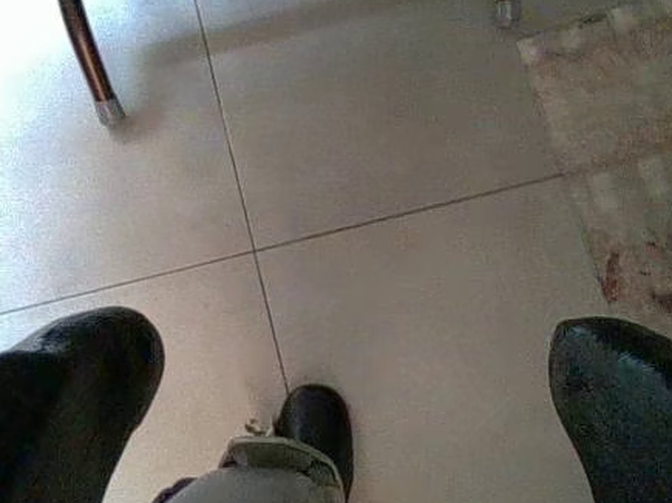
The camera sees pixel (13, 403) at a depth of 6.5 cm.
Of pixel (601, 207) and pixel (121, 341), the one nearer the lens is pixel (121, 341).
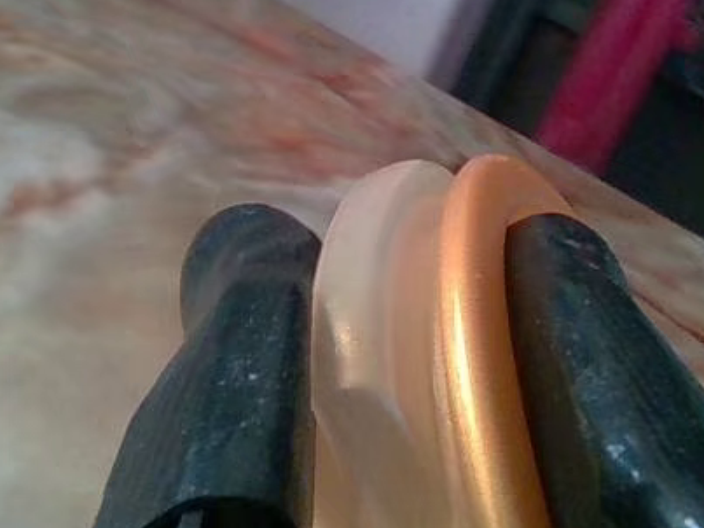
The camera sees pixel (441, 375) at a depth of 7.2 cm.
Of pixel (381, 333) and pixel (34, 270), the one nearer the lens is pixel (381, 333).
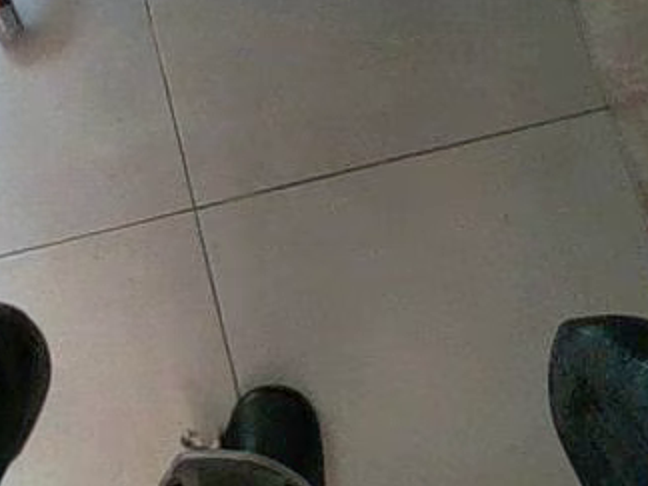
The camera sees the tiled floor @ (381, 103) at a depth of 62.0 cm.
